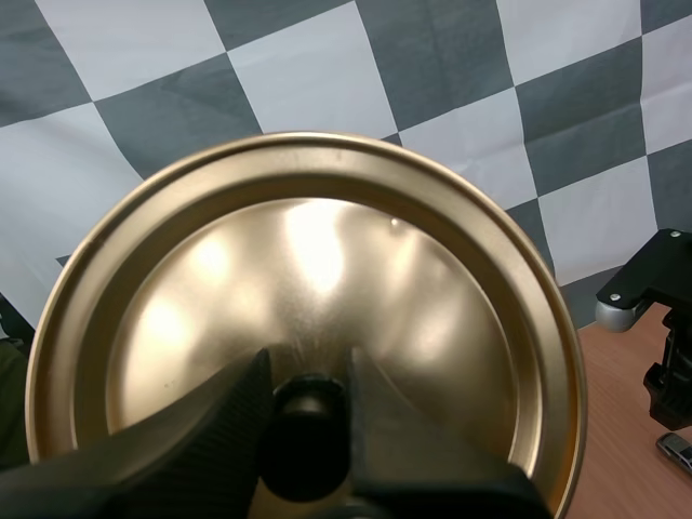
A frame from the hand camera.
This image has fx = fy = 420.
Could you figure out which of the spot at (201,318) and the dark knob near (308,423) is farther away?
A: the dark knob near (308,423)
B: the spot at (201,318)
B

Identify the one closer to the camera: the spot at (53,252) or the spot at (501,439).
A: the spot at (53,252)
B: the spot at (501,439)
B

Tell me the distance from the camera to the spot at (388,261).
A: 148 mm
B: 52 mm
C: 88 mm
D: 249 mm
A

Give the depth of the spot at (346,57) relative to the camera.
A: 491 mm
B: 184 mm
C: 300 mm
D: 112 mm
A

